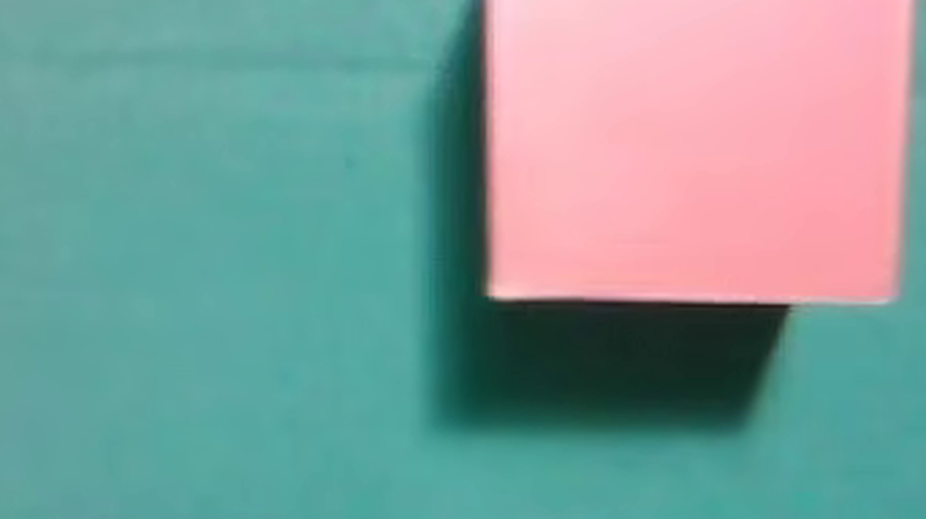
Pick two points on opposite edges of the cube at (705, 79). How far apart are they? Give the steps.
Actual size ≈ 3.2 cm
Opposite edges: (486, 75), (907, 83)
Size in the image = √((907 − 486)² + (83 − 75)²) = 421 px
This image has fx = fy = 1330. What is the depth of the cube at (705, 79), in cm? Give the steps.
Depth = focal length × actual size / size in the image = 1330 × 3.2 / 421 = 10.1 cm
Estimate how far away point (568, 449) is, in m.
0.137
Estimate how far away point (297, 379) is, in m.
0.134
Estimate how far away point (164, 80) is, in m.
0.127
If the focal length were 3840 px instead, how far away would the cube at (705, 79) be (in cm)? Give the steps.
Depth = focal length × actual size / size in the image = 3840 × 3.2 / 421 = 29.2 cm
